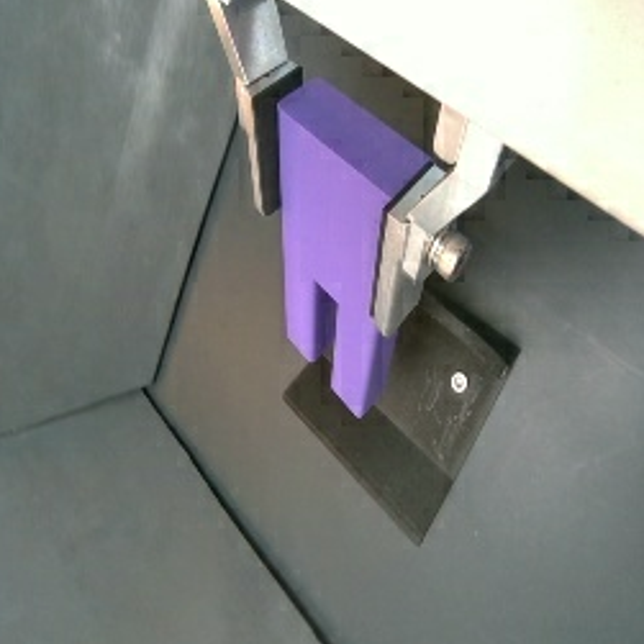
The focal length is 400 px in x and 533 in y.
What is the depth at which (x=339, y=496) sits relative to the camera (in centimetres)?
31.4

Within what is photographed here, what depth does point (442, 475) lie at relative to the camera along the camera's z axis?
0.266 meters

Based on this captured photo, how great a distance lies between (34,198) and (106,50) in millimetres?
118

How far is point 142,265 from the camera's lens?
377mm

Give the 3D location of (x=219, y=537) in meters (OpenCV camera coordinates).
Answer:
(-0.092, 0.145, 0.355)

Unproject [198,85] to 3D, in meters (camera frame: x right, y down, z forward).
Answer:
(-0.105, -0.151, 0.338)

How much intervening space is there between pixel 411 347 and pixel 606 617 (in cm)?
15.9

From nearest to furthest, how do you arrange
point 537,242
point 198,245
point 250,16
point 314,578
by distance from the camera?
point 250,16
point 537,242
point 314,578
point 198,245

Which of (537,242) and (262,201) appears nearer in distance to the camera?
(262,201)

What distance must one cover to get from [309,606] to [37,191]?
1.172ft

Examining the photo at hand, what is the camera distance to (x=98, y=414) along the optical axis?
1.362ft

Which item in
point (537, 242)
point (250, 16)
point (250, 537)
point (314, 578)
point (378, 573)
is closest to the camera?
point (250, 16)

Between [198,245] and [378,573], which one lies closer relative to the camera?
[378,573]

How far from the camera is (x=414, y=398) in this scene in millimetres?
276

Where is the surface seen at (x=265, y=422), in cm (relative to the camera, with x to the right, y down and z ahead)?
(-4.9, 6.6, 34.9)

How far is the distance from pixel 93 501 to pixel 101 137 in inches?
9.91

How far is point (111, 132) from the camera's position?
33.8 cm

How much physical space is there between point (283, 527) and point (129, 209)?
25.4cm

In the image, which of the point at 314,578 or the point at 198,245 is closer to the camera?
the point at 314,578

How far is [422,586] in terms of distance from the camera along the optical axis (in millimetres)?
283

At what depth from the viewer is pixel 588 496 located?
23.3cm

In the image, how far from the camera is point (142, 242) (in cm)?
37.0

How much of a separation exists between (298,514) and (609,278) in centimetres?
25.3
